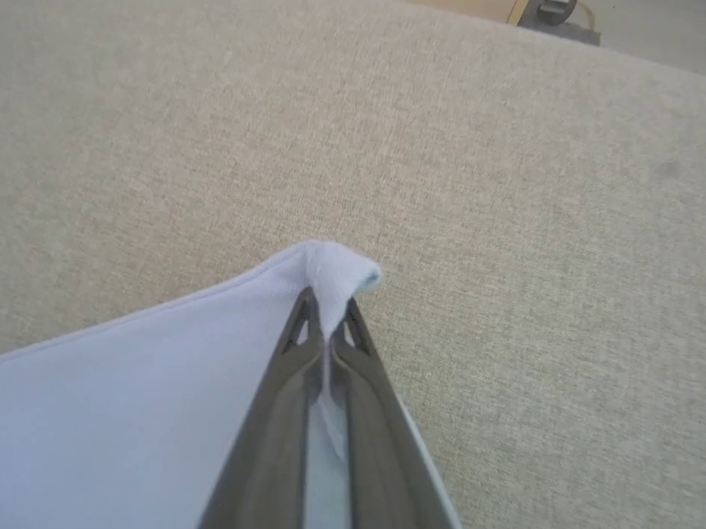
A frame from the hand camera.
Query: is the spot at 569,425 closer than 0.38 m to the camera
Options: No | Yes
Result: Yes
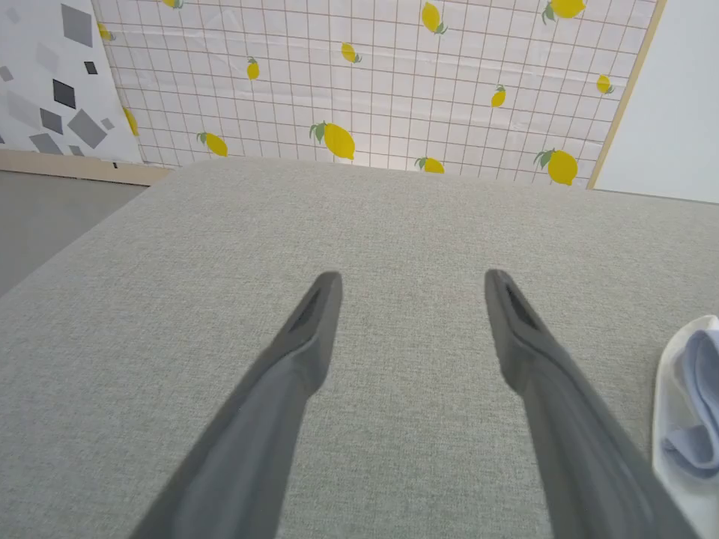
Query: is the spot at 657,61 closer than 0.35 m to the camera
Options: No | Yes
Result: No
